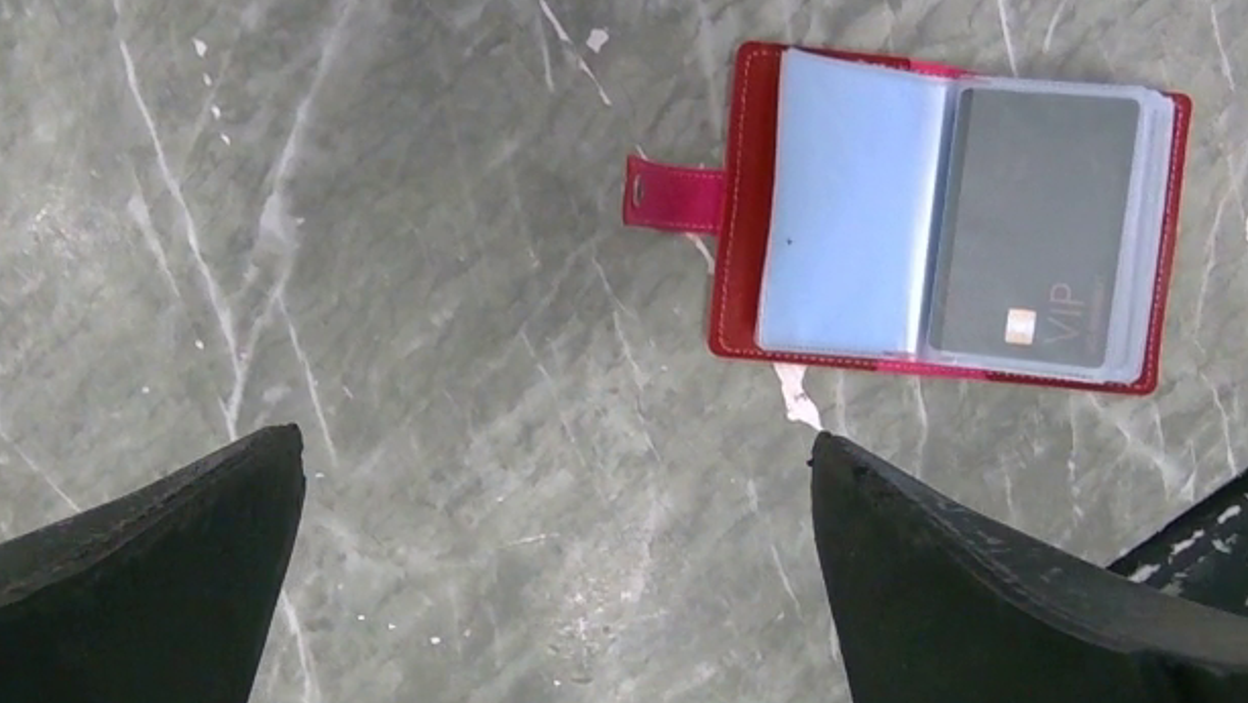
[request] Seen in the photo, is the grey credit card positioned left or right of the red card holder at (685, 200)?
[reply] right
[request] Is the grey credit card less than 10 centimeters in width? Write 1 for yes and 0 for no.
[reply] 1
